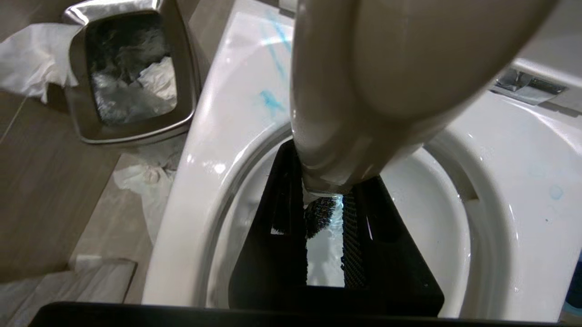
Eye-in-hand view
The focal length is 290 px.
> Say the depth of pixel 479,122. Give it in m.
The depth is 0.275 m.
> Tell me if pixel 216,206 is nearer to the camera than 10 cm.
No.
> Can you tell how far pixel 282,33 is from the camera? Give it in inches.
Looks like 11.2 in.
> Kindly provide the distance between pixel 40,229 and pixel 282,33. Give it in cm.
They're about 59.5 cm apart.
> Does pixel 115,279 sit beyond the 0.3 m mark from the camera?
Yes.
